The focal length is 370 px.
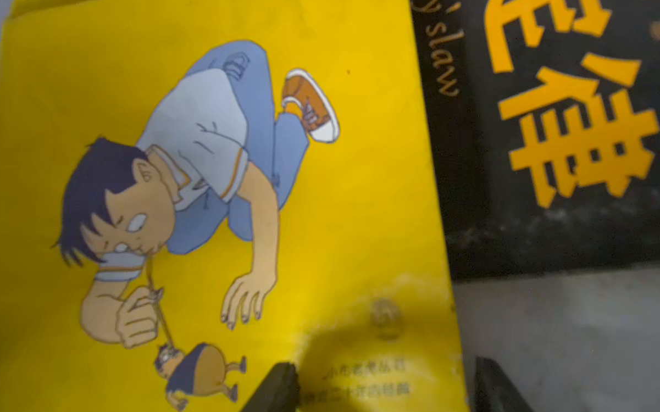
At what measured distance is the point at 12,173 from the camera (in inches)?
5.87

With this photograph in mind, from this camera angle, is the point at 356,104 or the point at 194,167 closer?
the point at 356,104

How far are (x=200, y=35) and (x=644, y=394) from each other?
148mm

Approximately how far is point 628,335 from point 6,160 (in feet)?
0.656

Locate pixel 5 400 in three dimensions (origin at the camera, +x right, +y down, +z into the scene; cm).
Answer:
(-9.8, 5.5, 13.5)

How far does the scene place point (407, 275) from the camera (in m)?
0.081

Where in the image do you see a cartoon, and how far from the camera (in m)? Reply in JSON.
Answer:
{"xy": [201, 118], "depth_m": 0.122}

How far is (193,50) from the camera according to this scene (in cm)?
12.4

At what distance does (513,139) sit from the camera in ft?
0.246

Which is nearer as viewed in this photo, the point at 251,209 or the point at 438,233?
the point at 438,233

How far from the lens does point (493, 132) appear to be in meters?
0.078

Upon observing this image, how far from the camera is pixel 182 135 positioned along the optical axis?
12.5cm

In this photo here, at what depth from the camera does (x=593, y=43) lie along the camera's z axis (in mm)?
65

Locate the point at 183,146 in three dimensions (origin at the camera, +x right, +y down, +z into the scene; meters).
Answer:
(-0.046, -0.018, 0.125)

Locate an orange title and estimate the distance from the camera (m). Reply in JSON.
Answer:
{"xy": [590, 143], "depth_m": 0.064}

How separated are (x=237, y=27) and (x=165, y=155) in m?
0.045

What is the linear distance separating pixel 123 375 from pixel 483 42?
131mm

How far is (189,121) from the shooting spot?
4.89 inches

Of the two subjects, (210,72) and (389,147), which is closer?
(389,147)
